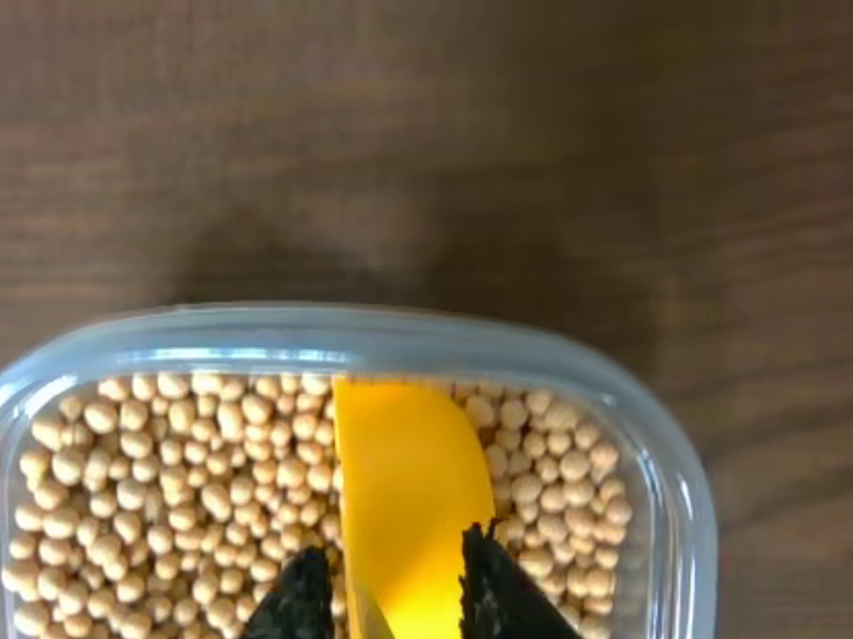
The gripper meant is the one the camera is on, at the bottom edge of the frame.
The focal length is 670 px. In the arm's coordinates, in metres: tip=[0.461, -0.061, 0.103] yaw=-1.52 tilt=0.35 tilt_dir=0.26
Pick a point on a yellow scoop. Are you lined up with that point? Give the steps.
Yellow scoop: pixel (410, 430)
Spot straight below the gripper: (386, 537)
Error right in the image ≈ 0.004 m
Error up in the image ≈ 0.019 m
Image right, in the arm's axes = (cos(yaw), sin(yaw)) = (cos(-1.52), sin(-1.52)) = (0.051, -0.999)
Image up, in the arm's axes = (-sin(yaw), cos(yaw)) = (0.999, 0.051)
Move = error right × image right + error up × image up = 0.004 × (0.051, -0.999) + 0.019 × (0.999, 0.051) = (0.019, -0.003) m
New position = tip + move = (0.461, -0.061) + (0.019, -0.003) = (0.480, -0.064) m
Distance to move = √(0.019² + (-0.003)²) = 0.019 m
Lined up (within 0.02 m)? 0.019 < 0.02, so yes
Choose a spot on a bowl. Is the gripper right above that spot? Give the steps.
Bowl: pixel (245, 337)
Spot straight below the gripper: (386, 537)
Error right in the image ≈ -0.029 m
Error up in the image ≈ 0.038 m
Image right, in the arm's axes = (cos(yaw), sin(yaw)) = (cos(-1.52), sin(-1.52)) = (0.051, -0.999)
Image up, in the arm's axes = (-sin(yaw), cos(yaw)) = (0.999, 0.051)
Move = error right × image right + error up × image up = -0.029 × (0.051, -0.999) + 0.038 × (0.999, 0.051) = (0.036, 0.031) m
New position = tip + move = (0.461, -0.061) + (0.036, 0.031) = (0.497, -0.030) m
Distance to move = √(0.036² + 0.031²) = 0.048 m
Lined up (within 0.02 m)? 0.048 ≥ 0.02, so no
